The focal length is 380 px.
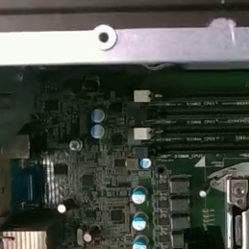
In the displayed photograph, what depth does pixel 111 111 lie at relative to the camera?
8.92 inches

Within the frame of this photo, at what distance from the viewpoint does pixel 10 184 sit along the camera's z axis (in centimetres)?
22.3

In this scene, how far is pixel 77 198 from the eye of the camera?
0.23m

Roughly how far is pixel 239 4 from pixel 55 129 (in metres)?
0.18

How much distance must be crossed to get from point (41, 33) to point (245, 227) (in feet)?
0.58

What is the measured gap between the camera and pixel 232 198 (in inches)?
8.41

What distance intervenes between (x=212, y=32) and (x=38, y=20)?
34 mm

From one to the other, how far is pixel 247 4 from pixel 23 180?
186 millimetres

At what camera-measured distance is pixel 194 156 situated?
221 mm

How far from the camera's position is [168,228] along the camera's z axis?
0.736ft

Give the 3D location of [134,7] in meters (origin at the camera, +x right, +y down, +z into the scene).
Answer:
(0.002, -0.022, 0.072)

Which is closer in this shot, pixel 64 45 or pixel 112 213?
pixel 64 45

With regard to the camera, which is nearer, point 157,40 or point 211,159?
point 157,40

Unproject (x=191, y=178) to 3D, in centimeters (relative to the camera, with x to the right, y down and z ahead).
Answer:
(3.9, 3.1, 22.2)

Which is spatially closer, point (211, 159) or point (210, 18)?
point (210, 18)

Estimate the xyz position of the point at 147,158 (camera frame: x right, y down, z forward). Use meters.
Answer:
(0.013, 0.019, 0.216)

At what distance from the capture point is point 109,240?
23.2cm

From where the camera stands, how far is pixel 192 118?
0.714 feet

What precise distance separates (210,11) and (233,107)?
0.496 feet

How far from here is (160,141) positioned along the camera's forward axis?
0.22 m

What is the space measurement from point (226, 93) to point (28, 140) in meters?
0.11
